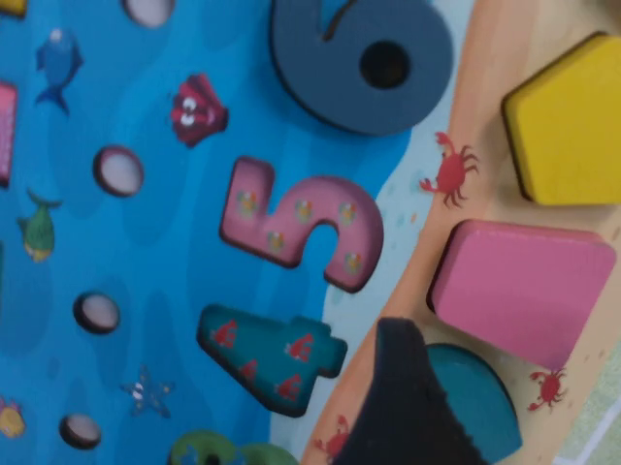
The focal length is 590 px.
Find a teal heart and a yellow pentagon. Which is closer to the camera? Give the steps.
Teal heart: at (467, 402), depth ≈ 15.1 cm
Yellow pentagon: at (572, 121), depth ≈ 12.2 cm
Depths: 12.2 < 15.1
Answer: yellow pentagon
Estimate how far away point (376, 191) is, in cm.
13.9
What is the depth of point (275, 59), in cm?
12.8
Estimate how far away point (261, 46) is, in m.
0.130
